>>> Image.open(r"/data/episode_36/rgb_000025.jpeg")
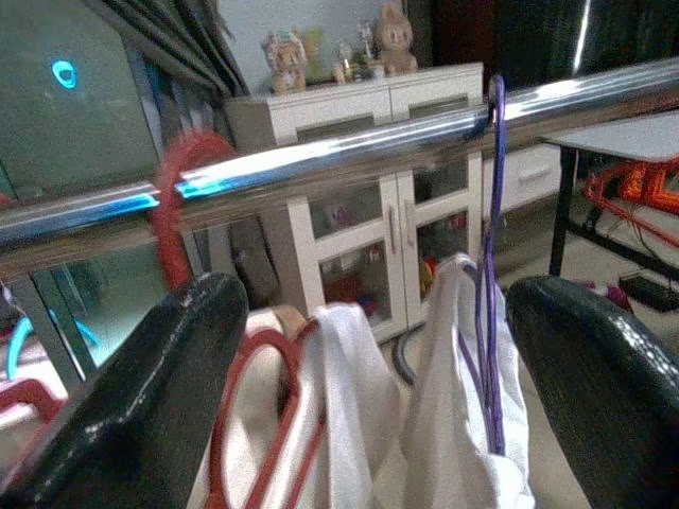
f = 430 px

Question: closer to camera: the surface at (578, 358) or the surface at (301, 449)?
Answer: the surface at (578, 358)

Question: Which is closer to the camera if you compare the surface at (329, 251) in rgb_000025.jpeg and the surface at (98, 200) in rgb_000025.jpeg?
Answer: the surface at (98, 200) in rgb_000025.jpeg

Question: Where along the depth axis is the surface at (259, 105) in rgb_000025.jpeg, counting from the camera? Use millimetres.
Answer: about 1006 millimeters

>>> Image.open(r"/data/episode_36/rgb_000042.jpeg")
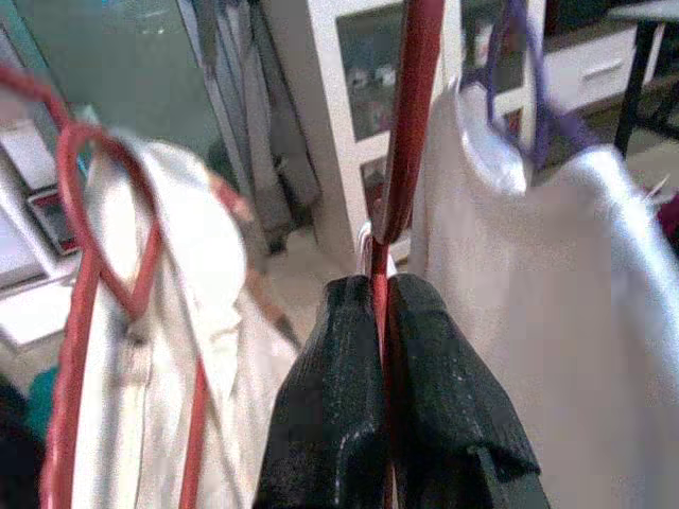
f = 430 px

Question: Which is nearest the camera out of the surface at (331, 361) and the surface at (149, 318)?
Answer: the surface at (331, 361)

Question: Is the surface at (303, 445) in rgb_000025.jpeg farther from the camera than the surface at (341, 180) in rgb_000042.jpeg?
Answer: no

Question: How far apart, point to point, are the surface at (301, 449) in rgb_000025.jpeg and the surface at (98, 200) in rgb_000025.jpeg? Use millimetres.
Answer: about 157 millimeters

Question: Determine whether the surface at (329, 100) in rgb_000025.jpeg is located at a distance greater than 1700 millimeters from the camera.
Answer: no

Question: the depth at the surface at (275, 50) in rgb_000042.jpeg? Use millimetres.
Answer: about 1120 millimeters

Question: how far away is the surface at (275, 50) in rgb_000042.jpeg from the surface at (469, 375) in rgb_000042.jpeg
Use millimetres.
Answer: about 1206 millimeters

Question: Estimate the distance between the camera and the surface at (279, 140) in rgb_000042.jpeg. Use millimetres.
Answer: about 1201 millimeters

